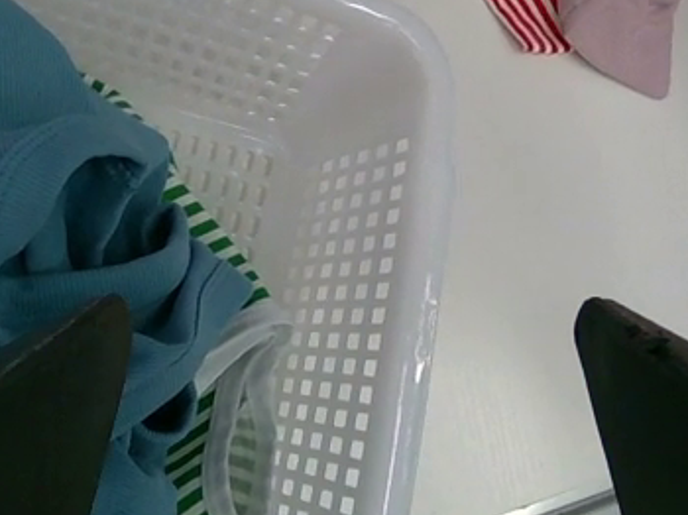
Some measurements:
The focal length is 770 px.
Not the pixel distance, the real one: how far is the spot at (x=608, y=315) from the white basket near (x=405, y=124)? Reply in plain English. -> Roughly 202 mm in a straight line.
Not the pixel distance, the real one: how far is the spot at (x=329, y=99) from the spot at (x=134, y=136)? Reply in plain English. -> Roughly 108 mm in a straight line.
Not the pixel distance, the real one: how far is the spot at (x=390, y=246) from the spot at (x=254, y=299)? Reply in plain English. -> Roughly 71 mm in a straight line.
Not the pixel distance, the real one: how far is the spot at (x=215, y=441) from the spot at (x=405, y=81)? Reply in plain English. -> Roughly 171 mm in a straight line.
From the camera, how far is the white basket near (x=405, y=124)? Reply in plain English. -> It's about 321 mm away.
